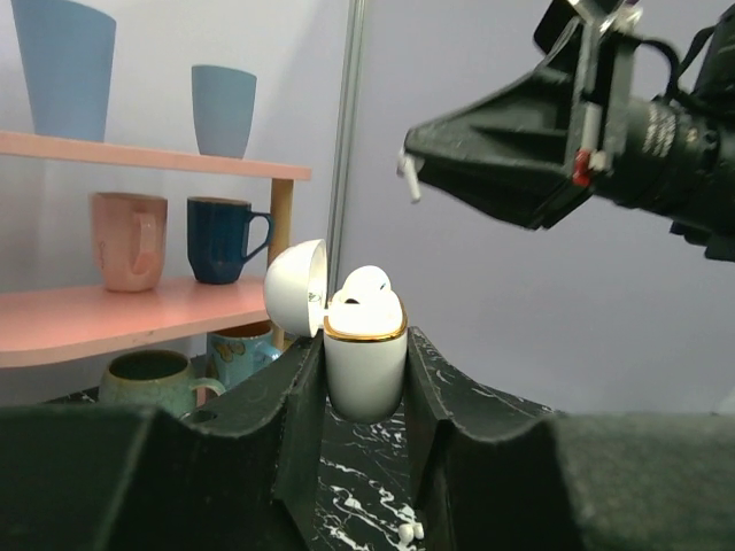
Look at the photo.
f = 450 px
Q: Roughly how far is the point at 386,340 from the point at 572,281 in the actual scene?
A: About 78.9 cm, straight-line.
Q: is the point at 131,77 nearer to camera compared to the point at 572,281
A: yes
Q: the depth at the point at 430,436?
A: Roughly 7.6 cm.
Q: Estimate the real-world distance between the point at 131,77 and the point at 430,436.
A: Roughly 73.1 cm in a straight line.
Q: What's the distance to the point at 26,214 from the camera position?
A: Roughly 56.1 cm.
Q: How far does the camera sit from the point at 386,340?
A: About 11.1 cm.
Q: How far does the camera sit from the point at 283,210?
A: 61.1 cm or so.
